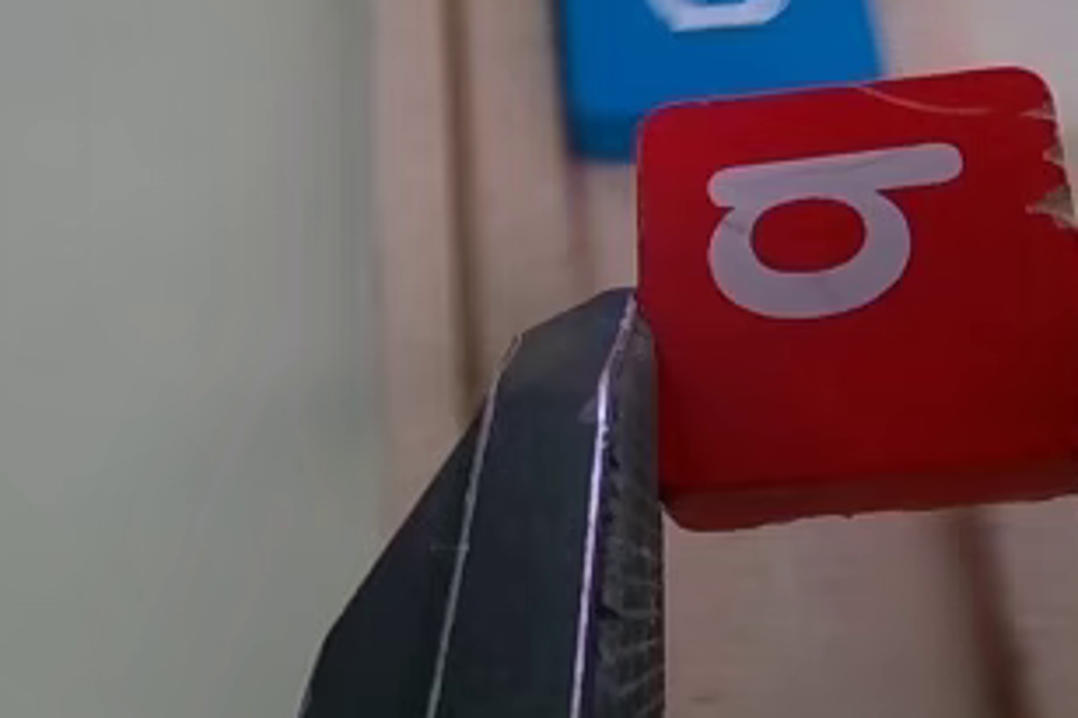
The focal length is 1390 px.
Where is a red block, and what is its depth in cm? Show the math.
Position in the image: (862, 257)
Opposite edges: (845, 88), (889, 506)
Span in pixels = √((889 − 845)² + (506 − 88)²) = 420 px
Actual span ≈ 3.1 cm
Depth = focal length × actual span / span in pixels = 1390 × 3.1 / 420 = 10.3 cm
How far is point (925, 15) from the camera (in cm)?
15.4
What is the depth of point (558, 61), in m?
0.144
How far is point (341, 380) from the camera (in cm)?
12.8
